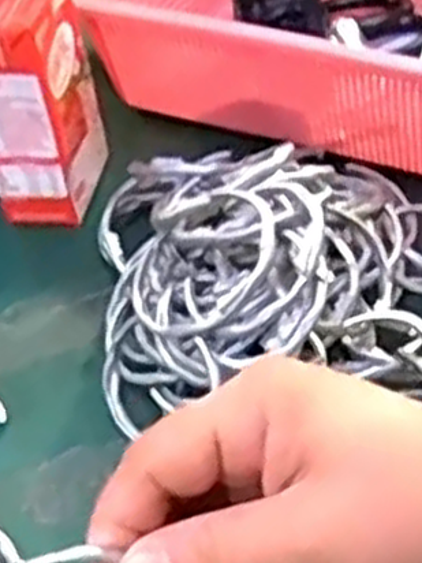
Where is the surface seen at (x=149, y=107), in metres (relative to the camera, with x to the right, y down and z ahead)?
(-0.034, -0.097, 0.592)

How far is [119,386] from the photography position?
0.431 meters

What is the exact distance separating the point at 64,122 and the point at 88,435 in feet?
0.584

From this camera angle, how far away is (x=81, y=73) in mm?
535

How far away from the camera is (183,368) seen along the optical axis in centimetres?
40.1

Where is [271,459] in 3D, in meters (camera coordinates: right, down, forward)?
(0.015, 0.046, 0.255)

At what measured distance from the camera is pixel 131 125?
0.597 metres

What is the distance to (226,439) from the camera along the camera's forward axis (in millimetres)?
255

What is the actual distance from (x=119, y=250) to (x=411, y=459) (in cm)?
27.6

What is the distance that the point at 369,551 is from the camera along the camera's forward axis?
23.6cm

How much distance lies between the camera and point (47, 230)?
1.758 feet

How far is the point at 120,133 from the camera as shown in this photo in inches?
23.51

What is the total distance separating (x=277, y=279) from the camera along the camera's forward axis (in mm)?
398

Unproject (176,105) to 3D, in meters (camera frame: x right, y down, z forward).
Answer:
(-0.018, -0.097, 0.585)

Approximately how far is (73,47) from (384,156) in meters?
0.167
